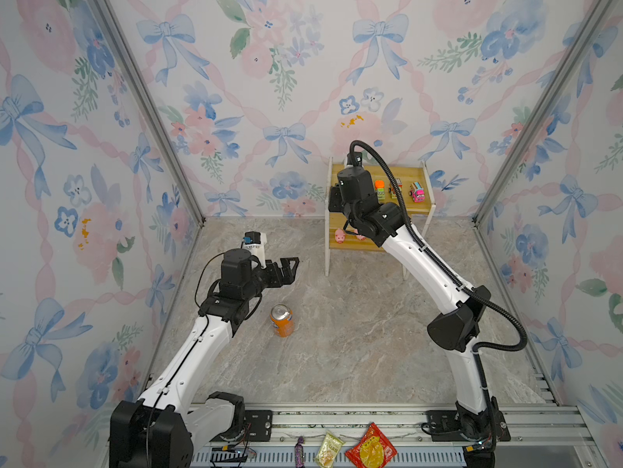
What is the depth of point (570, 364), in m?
0.812
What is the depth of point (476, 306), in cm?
56.8
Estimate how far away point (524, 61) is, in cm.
81.1
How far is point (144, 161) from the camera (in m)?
0.897
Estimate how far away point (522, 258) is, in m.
1.007
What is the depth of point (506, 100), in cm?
89.3
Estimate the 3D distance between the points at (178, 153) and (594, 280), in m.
1.296
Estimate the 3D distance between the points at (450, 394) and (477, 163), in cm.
78.7
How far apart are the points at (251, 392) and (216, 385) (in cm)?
10.4
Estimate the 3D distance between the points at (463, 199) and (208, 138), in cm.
100.6
